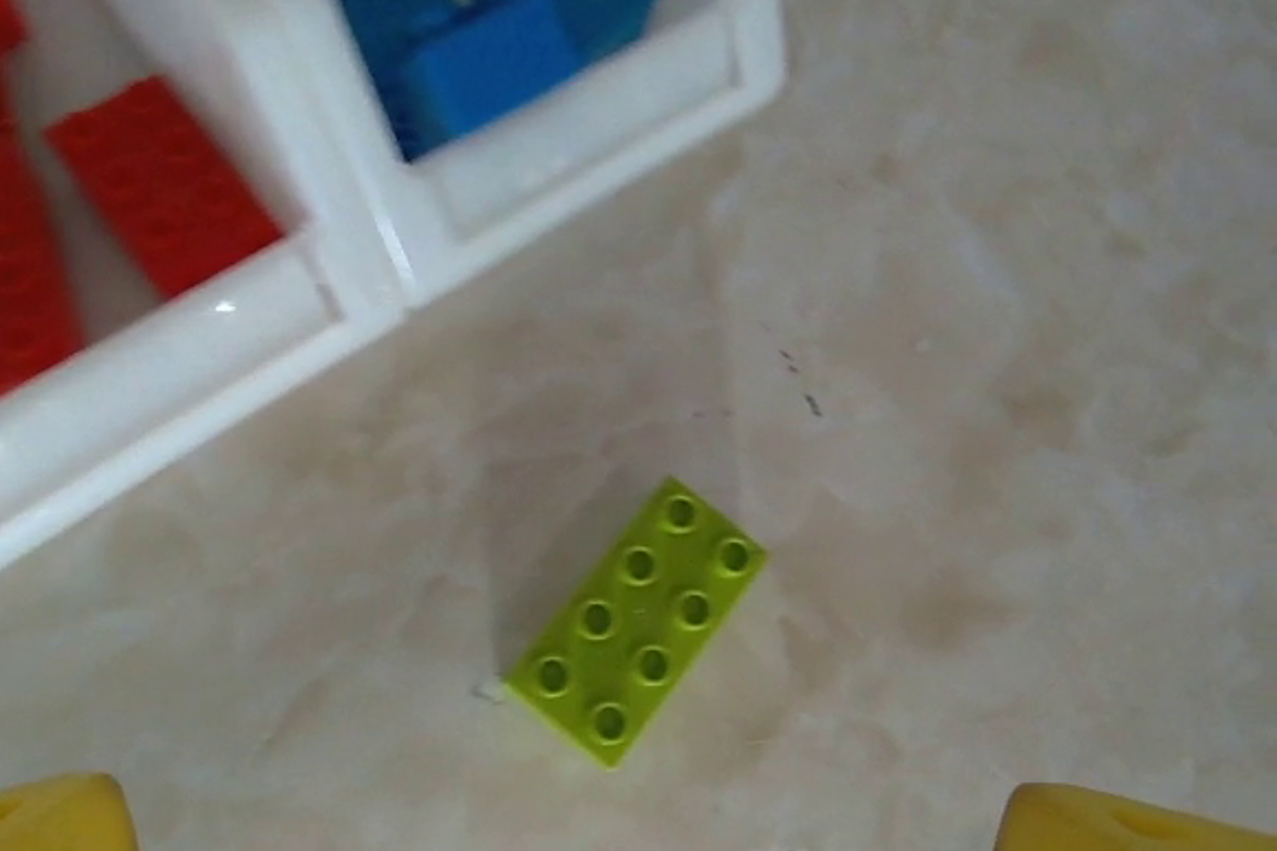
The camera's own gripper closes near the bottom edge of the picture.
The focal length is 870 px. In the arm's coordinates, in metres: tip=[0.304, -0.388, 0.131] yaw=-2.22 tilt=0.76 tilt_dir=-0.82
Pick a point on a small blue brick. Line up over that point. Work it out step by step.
Small blue brick: pixel (499, 58)
Spot straight below the gripper: (481, 792)
Error right in the image ≈ -0.006 m, ignoring height (the point only appears right of the landing spot because of the viewpoint)
Error up in the image ≈ 0.151 m
Image right, in the arm's axes = (cos(yaw), sin(yaw)) = (cos(-2.22), sin(-2.22)) = (-0.605, -0.797)
Image up, in the arm's axes = (-sin(yaw), cos(yaw)) = (0.797, -0.605)
Move = error right · image right + error up · image up = -0.006 · (-0.605, -0.797) + 0.151 · (0.797, -0.605) = (0.124, -0.087) m
New position = tip + move = (0.304, -0.388) + (0.124, -0.087) = (0.428, -0.475) m
Distance to move = √(0.124² + (-0.087)²) = 0.151 m
Lined up to begin with (within 0.02 m)? 0.151 ≥ 0.02, so no
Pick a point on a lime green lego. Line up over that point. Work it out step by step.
Lime green lego: pixel (618, 649)
Spot straight below the gripper: (481, 792)
Error right in the image ≈ 0.028 m
Error up in the image ≈ 0.031 m
Image right, in the arm's axes = (cos(yaw), sin(yaw)) = (cos(-2.22), sin(-2.22)) = (-0.605, -0.797)
Image up, in the arm's axes = (-sin(yaw), cos(yaw)) = (0.797, -0.605)
Move = error right · image right + error up · image up = 0.028 · (-0.605, -0.797) + 0.031 · (0.797, -0.605) = (0.008, -0.041) m
New position = tip + move = (0.304, -0.388) + (0.008, -0.041) = (0.312, -0.429) m
Distance to move = √(0.008² + (-0.041)²) = 0.042 m
Lined up to begin with (within 0.02 m)? 0.042 ≥ 0.02, so no
